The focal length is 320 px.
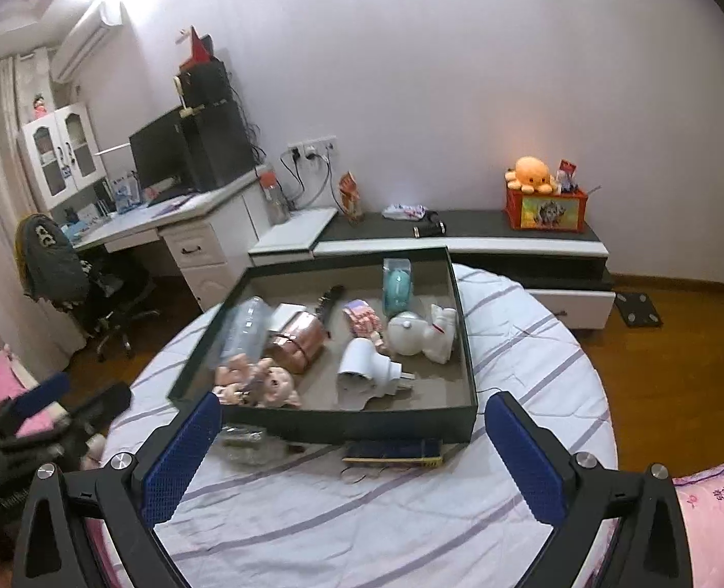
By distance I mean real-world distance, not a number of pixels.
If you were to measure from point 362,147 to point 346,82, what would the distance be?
30.9cm

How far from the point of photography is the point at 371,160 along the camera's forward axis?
132.9cm

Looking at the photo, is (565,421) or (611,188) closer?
(565,421)

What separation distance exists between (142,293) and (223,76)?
56.91 inches

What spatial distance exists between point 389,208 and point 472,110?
0.594 m

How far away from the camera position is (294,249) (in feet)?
4.075

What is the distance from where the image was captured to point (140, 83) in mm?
1218

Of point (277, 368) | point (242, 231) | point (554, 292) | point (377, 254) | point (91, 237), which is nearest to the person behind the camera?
point (277, 368)

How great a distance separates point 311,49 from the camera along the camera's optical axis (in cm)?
105.0

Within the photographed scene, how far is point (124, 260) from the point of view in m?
1.518

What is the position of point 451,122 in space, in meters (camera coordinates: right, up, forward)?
(0.377, 0.715, 1.143)

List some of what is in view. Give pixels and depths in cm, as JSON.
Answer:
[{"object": "white figurine", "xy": [438, 342], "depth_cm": 28.4}, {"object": "low cabinet", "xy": [511, 246], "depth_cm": 103.6}, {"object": "small doll", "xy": [260, 387], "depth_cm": 26.2}, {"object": "box", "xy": [336, 423], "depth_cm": 22.5}, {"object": "teal case", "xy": [398, 282], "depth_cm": 35.5}, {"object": "round table", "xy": [357, 528], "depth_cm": 18.6}]

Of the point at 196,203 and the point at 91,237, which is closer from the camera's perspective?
the point at 196,203

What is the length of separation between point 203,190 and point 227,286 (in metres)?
0.441

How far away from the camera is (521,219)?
110.5cm

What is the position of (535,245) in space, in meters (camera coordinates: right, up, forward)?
(0.633, 0.180, 1.020)

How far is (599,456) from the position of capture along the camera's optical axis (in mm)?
180

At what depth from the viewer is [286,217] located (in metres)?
1.478
